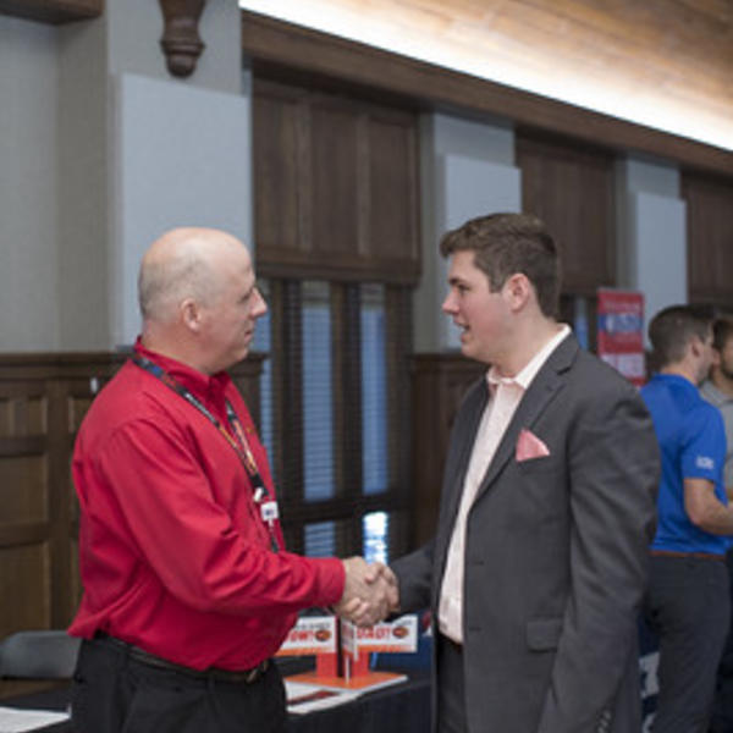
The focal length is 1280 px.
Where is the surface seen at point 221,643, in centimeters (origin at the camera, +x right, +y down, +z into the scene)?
(-28, 53, 244)

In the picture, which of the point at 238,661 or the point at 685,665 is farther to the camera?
the point at 685,665

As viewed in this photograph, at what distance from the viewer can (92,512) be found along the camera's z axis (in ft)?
7.93

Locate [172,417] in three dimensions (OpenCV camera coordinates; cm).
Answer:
(-36, 9, 238)

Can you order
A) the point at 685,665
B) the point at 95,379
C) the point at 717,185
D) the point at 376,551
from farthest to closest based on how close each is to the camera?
1. the point at 717,185
2. the point at 376,551
3. the point at 95,379
4. the point at 685,665

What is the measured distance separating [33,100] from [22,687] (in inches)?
97.3

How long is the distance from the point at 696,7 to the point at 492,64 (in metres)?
2.26

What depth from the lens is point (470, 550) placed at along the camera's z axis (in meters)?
2.42

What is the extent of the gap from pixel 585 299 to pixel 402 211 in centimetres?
219

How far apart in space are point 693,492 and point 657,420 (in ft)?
0.88

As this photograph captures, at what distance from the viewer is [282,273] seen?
6652 mm

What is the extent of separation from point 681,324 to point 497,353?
202 cm

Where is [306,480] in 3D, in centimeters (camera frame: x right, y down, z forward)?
(-32, 61, 686)

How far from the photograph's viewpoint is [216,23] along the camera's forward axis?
5.77 metres

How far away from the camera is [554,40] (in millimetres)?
8039

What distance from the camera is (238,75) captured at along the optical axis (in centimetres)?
594

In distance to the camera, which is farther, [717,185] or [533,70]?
[717,185]

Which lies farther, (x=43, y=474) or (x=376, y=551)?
(x=376, y=551)

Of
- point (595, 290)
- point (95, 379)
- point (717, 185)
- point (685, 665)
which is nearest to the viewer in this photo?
point (685, 665)

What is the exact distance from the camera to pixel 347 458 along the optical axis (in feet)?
23.4

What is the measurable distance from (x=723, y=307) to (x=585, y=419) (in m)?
8.66

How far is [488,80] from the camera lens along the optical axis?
743cm

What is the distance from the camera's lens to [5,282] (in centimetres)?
541
